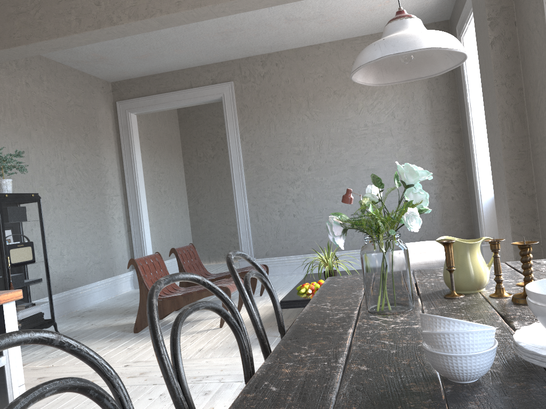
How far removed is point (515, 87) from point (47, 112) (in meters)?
5.41

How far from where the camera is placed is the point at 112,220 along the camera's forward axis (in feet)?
23.4

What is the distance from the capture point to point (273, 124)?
697 cm

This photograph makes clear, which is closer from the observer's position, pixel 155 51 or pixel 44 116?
pixel 44 116

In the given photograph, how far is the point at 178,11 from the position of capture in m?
3.99

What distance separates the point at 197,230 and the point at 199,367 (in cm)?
667

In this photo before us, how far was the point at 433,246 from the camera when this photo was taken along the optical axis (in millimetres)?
4698

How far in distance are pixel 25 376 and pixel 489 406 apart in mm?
3776

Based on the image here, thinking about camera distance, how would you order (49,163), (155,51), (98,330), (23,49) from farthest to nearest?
1. (155,51)
2. (49,163)
3. (98,330)
4. (23,49)

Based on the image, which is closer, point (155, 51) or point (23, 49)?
point (23, 49)

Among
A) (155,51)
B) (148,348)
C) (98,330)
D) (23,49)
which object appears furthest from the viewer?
(155,51)

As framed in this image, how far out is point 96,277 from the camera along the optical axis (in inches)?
260

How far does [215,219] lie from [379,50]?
8.51 meters

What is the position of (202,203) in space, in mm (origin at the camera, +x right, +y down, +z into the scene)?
(-1865, -16, 9729)

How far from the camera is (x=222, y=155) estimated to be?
31.6 ft

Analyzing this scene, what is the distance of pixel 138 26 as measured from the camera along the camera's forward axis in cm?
419

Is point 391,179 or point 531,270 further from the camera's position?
point 391,179

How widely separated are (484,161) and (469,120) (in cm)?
53

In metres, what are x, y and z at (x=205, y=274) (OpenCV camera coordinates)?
(-1.05, 0.84, 5.64)

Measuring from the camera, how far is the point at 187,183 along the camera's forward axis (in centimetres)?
979

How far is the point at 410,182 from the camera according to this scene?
4.30 feet

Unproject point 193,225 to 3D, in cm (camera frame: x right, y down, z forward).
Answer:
(-208, 43, 979)

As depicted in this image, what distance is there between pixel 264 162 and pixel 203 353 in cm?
386
